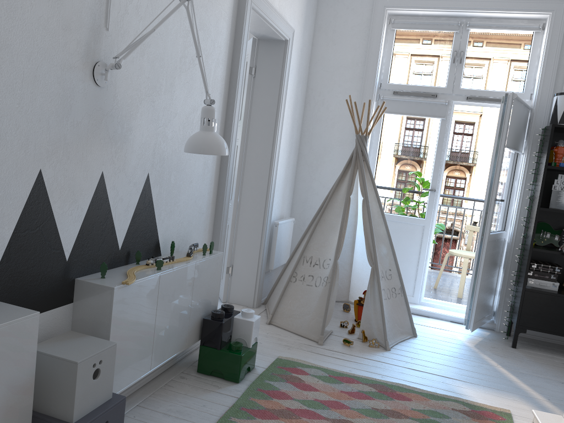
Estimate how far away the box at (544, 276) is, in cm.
375.8
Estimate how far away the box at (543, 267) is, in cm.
374.7
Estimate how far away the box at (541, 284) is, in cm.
375.9
